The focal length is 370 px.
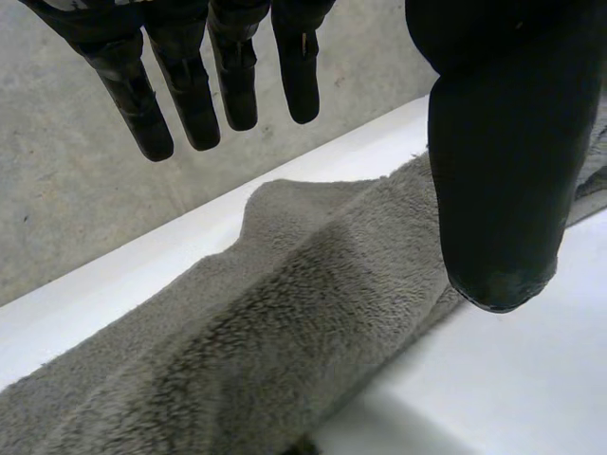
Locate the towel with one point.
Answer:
(285, 332)

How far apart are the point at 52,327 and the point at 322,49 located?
0.68 metres

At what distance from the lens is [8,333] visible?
450 mm

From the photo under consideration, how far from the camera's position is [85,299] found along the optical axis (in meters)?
0.47

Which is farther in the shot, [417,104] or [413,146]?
[417,104]

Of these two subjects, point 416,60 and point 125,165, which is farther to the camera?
point 416,60

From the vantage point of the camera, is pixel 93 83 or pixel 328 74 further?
pixel 328 74

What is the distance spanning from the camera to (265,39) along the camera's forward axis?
691mm

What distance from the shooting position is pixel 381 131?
2.497 ft

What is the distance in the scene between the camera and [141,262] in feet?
1.71

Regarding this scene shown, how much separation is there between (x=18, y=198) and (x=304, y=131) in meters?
0.50

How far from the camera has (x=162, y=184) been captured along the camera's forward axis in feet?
2.08

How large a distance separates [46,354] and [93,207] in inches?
10.69

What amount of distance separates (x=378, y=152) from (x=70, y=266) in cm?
53.7

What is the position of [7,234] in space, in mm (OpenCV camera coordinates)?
(-426, 6, 529)

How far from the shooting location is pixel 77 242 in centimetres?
57.8

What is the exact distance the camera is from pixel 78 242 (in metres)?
0.58

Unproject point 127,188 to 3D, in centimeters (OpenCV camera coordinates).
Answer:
(-28.8, -6.9, 60.4)
